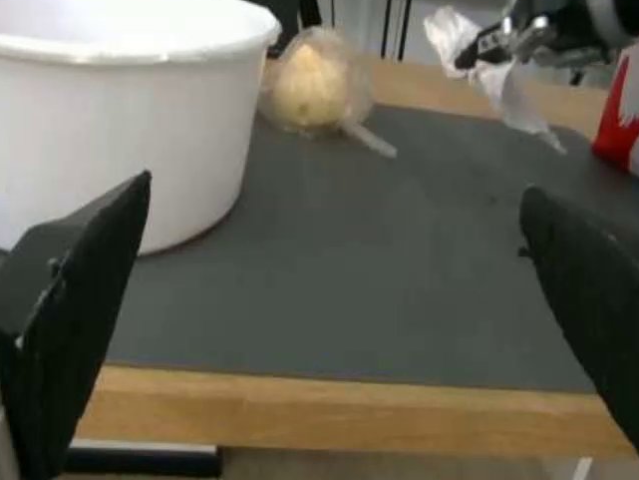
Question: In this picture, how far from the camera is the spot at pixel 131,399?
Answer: 19.9cm

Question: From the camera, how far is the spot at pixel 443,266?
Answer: 31.0cm

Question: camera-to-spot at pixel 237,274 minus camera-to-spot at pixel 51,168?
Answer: 5.6cm

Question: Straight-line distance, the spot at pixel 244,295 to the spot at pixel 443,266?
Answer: 12.8cm

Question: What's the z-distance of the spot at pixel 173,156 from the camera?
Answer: 23.8cm

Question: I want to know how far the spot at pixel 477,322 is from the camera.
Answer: 27.0cm

